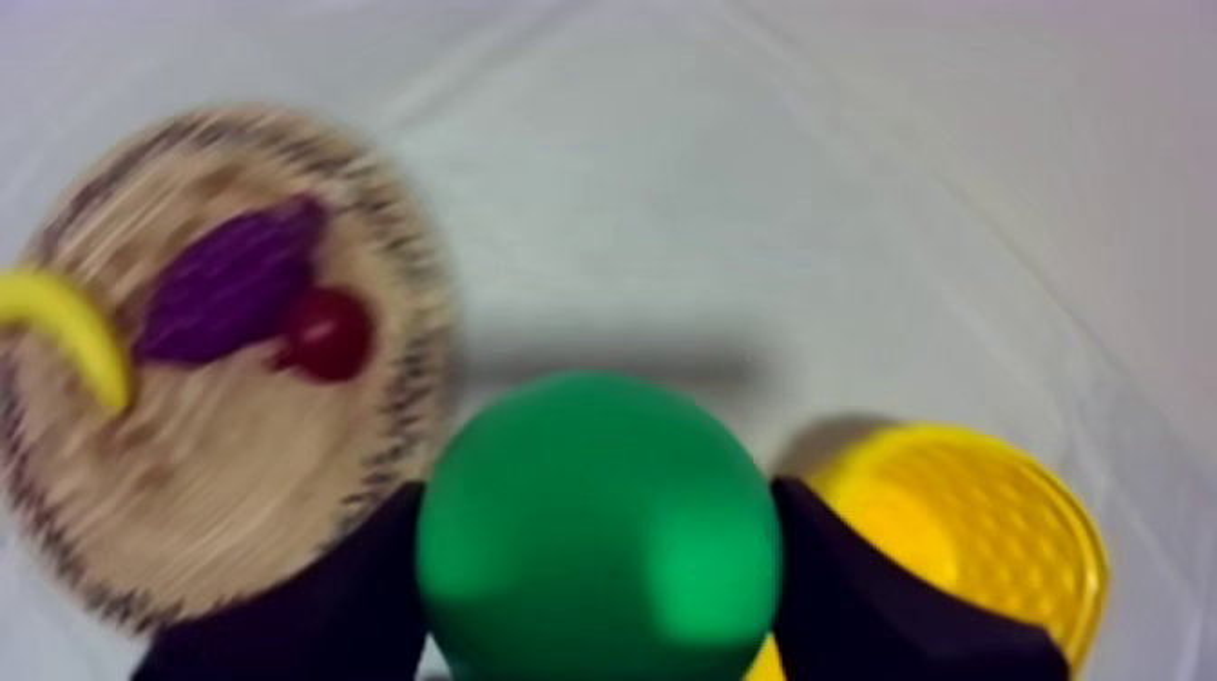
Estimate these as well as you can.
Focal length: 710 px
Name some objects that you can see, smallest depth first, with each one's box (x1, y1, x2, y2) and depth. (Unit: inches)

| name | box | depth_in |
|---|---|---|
| yellow toy banana | [0, 270, 132, 415] | 11.4 |
| red toy cherry | [272, 288, 373, 382] | 12.0 |
| round woven plate | [0, 107, 453, 630] | 12.5 |
| yellow plastic basket | [806, 426, 1108, 674] | 13.5 |

